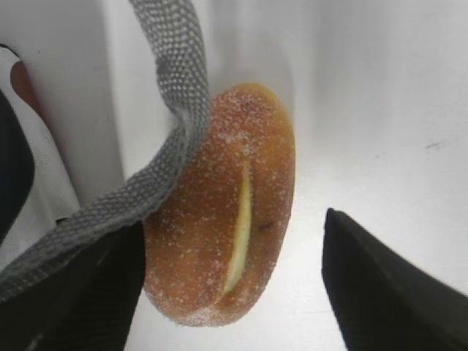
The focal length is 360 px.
the bread at pixel (227, 220) forward separation from the gripper tips along the approach axis (cm) ... 0.9
